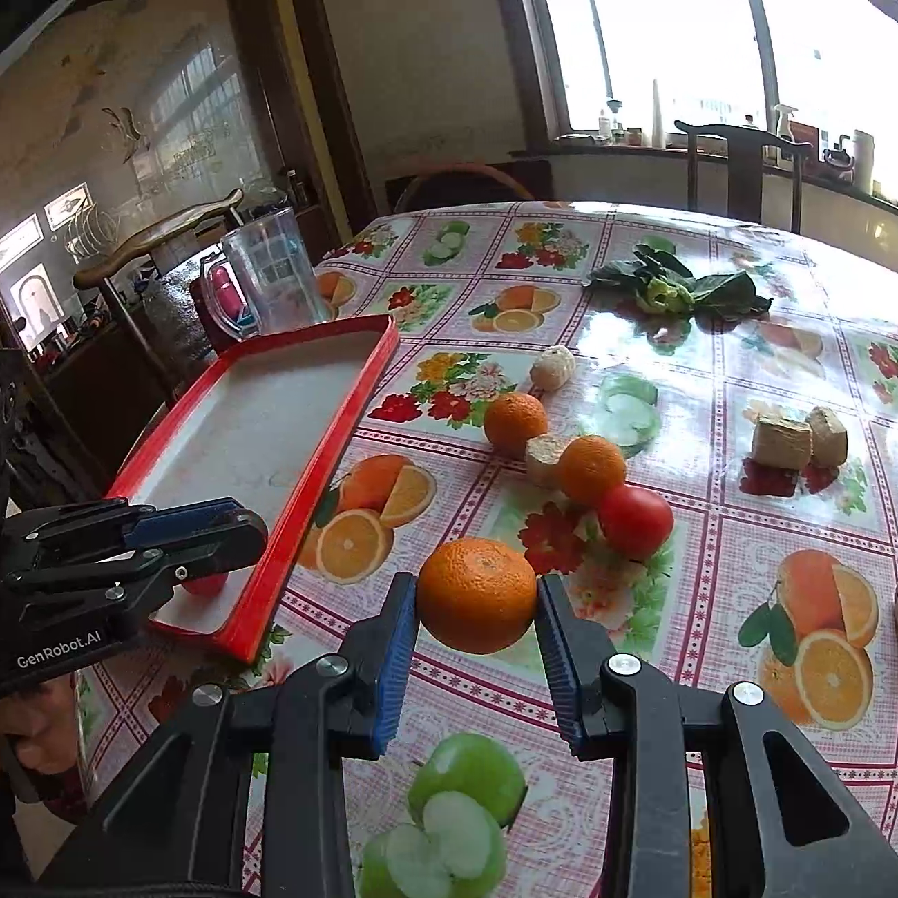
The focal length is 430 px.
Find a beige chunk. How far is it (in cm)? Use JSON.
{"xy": [782, 444], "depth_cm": 18.9}
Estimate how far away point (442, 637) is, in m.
0.111
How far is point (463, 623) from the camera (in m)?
0.107
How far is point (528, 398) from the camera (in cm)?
23.6
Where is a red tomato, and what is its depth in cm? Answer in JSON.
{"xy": [633, 516], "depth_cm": 17.4}
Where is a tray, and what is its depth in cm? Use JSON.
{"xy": [261, 432], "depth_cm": 31.3}
